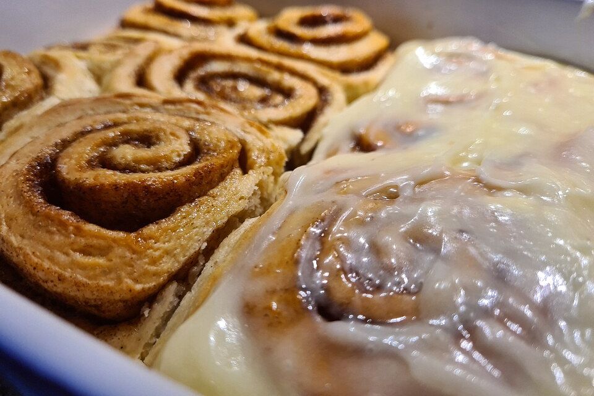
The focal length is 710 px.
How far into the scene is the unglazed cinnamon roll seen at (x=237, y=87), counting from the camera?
297 mm, roughly.

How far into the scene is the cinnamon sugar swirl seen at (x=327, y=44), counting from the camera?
334 mm, roughly.

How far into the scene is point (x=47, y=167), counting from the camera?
228 mm, roughly.

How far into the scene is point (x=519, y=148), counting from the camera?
240 mm, roughly.

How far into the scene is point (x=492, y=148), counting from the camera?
241 mm, roughly.

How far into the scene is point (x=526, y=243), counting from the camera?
206 mm, roughly.

